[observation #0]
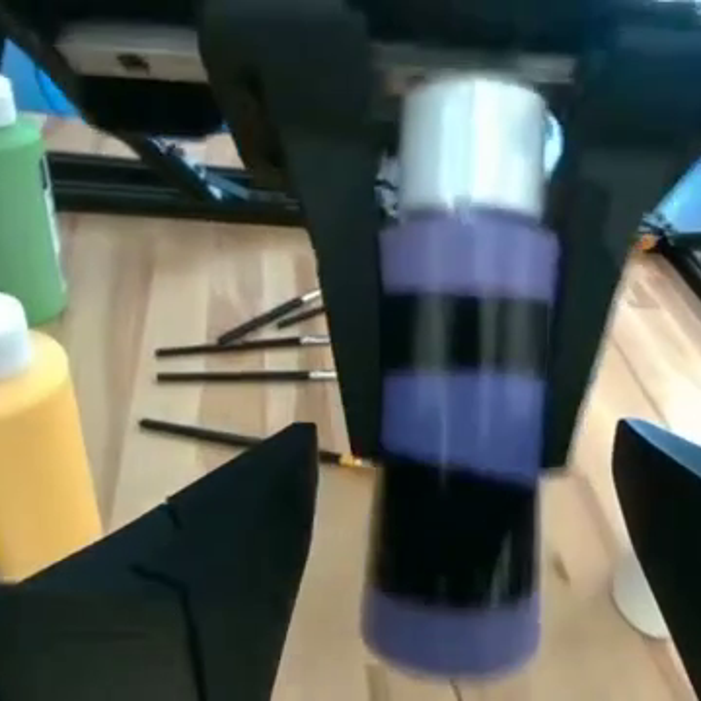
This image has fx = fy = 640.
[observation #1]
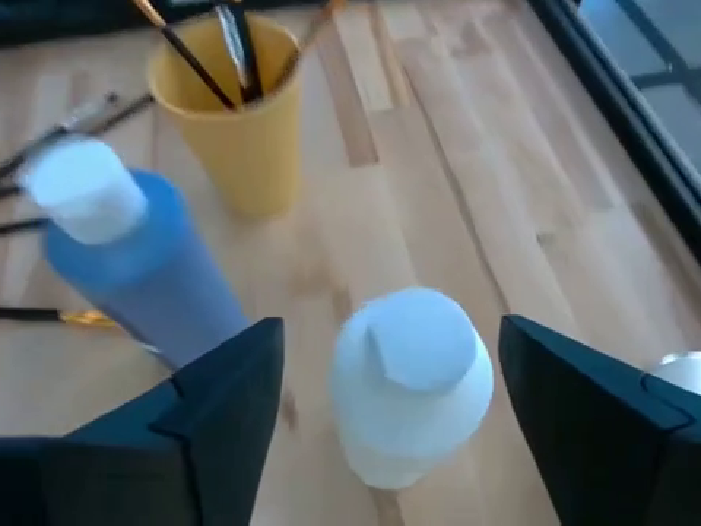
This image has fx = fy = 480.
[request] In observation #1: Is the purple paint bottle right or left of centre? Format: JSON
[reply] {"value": "left"}
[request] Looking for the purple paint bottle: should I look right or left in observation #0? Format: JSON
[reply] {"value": "right"}
